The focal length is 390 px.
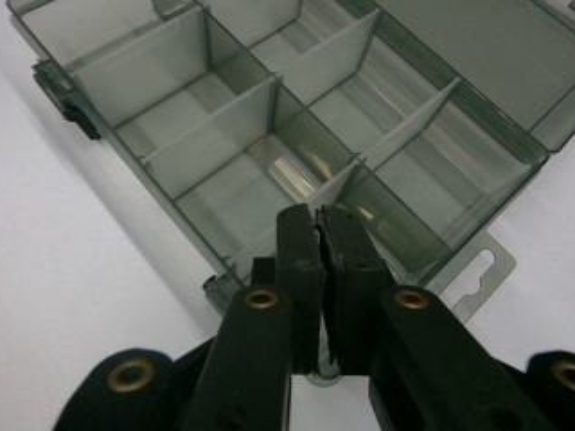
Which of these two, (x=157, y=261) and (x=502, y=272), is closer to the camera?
(x=502, y=272)

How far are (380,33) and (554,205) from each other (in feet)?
0.406

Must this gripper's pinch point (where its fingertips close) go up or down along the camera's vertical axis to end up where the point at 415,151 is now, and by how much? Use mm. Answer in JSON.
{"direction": "up", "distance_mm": 39}

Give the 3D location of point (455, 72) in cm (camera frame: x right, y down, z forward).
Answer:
(7.2, -6.1, 16.8)

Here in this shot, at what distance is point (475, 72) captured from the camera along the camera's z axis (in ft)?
0.737

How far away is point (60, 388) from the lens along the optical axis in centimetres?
14.8

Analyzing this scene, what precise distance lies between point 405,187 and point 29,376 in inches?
7.10

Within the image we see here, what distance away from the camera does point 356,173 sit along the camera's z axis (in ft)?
0.504

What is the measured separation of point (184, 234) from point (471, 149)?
0.151 metres

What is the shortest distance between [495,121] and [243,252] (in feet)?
0.409

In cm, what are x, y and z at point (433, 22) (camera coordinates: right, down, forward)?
(8.9, -11.7, 23.6)

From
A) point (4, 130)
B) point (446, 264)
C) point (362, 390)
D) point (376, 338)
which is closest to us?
point (376, 338)

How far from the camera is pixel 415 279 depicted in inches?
6.65

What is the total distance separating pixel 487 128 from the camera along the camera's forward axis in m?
0.176

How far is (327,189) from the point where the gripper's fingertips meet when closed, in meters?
0.037

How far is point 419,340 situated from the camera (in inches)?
2.39

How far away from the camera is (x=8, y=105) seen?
0.616 feet

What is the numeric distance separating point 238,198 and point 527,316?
0.467ft

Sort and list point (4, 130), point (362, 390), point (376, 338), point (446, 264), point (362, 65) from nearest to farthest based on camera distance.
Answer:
point (376, 338), point (446, 264), point (362, 390), point (4, 130), point (362, 65)

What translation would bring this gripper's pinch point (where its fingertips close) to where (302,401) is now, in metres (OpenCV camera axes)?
(-0.001, 0.068, 0.043)

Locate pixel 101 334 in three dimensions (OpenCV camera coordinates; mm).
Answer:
(-75, 48, 156)

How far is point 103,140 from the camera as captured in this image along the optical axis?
18.6 centimetres

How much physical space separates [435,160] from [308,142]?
0.072m

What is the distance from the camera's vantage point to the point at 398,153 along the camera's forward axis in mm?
199

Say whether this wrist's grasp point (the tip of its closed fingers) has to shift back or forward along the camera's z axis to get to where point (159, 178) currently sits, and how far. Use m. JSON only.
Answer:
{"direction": "forward", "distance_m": 0.040}

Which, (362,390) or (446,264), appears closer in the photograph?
(446,264)
